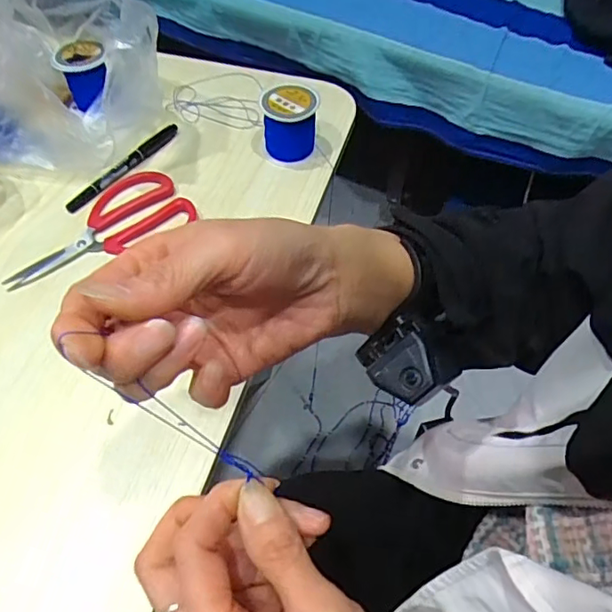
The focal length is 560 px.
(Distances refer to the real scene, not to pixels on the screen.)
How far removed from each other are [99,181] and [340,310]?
1.150 ft

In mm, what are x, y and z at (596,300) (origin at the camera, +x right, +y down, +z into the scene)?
(162, -3, 310)

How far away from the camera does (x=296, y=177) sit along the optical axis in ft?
1.77

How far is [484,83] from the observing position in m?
0.73

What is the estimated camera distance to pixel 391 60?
763 mm

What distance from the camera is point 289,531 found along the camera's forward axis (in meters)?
0.21

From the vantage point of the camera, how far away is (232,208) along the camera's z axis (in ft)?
1.71

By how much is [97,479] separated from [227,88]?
1.436 feet

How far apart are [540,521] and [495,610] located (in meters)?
0.05

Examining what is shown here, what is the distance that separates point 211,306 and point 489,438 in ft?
0.71

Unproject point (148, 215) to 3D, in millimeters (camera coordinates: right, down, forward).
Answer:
(-140, -80, 495)

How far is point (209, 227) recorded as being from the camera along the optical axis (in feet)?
0.73

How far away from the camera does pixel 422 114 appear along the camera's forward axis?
0.80m

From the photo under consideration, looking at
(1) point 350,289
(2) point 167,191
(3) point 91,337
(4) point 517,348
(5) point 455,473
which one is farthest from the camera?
(2) point 167,191

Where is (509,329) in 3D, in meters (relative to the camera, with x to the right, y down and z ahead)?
(0.121, 0.014, 0.332)

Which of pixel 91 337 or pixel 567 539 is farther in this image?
pixel 567 539

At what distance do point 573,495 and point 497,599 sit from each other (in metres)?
0.07

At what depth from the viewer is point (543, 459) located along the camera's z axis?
0.30 meters

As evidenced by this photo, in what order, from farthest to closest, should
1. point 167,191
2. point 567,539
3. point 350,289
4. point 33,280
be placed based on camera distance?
point 167,191 → point 33,280 → point 567,539 → point 350,289

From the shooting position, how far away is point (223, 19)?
0.87 metres

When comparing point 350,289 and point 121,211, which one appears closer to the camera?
point 350,289

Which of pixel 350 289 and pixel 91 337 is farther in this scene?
pixel 350 289

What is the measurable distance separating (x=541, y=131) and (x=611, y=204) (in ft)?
1.48
